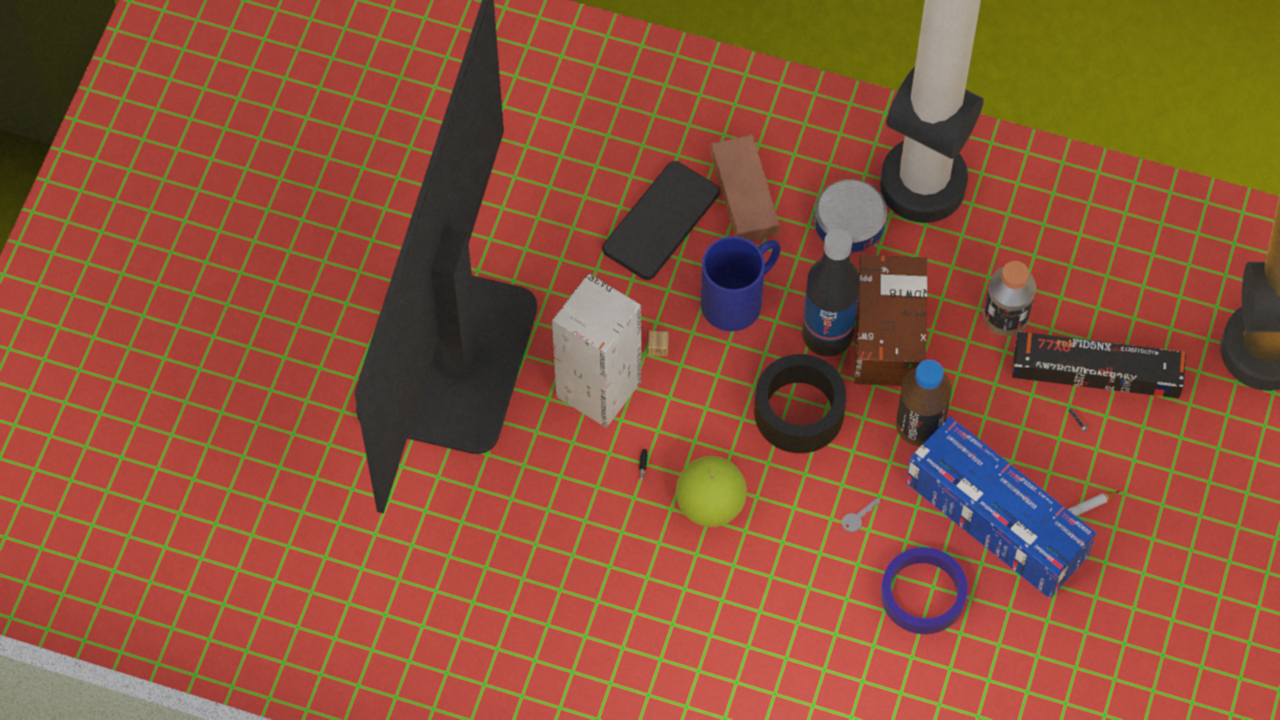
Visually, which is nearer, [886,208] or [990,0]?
[886,208]

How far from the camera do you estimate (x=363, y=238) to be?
12.512 ft

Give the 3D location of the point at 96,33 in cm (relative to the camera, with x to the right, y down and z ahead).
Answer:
(-79.8, -47.9, 470.6)

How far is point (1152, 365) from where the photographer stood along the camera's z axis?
370.0 cm

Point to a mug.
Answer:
(735, 281)

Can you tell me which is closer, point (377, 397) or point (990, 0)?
point (377, 397)

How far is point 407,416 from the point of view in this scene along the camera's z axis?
11.629ft

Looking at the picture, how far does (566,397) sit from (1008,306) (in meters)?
0.520

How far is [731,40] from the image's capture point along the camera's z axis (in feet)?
15.725

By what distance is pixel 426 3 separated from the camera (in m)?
3.957

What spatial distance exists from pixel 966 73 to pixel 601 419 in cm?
57.5

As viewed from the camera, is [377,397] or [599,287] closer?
[377,397]

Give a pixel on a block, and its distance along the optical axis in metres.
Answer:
[745,188], 3.813 metres

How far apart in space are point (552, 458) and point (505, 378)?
0.112 m

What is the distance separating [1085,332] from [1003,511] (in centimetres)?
29.3

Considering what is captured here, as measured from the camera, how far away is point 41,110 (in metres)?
4.621

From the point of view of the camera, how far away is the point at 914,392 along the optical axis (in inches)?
141.77

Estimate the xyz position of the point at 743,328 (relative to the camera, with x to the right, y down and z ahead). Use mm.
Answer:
(121, -37, 3758)

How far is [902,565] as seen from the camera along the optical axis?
3.616 metres
